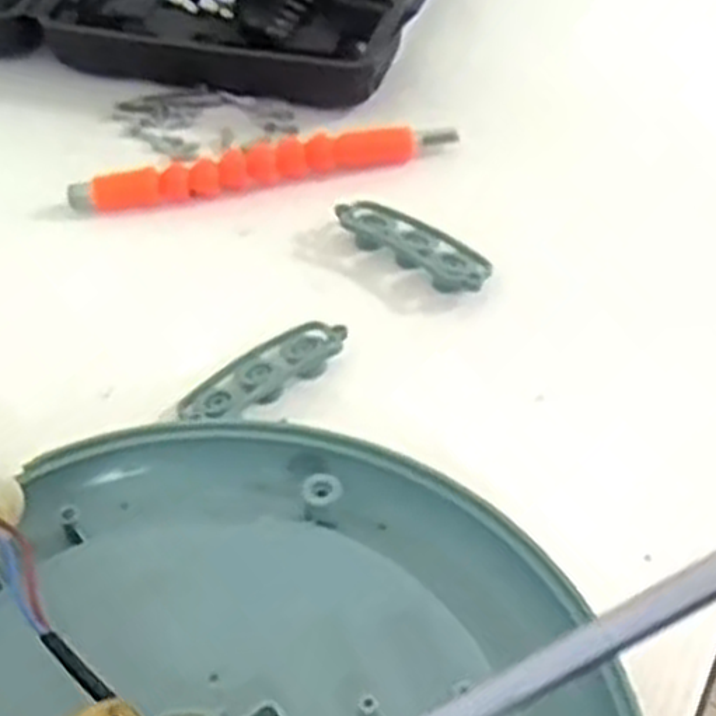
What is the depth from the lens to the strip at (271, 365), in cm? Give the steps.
Edges: (178, 420), (342, 325)
Physical size across the view ≈ 7.0 cm
Size in pixels = √((342 - 178)² + (420 - 325)²) = 190 px
Focal length ≈ 1130 px
Distance = focal length × physical size / size in pixels = 1130 × 7.0 / 190 = 41.6 cm
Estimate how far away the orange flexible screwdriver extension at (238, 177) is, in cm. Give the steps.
Edges: (67, 200), (457, 131)
Physical size across the view ≈ 17.1 cm
Size in pixels = √((457 - 67)² + (200 - 131)²) = 396 px
Distance = focal length × physical size / size in pixels = 1130 × 17.1 / 396 = 48.8 cm
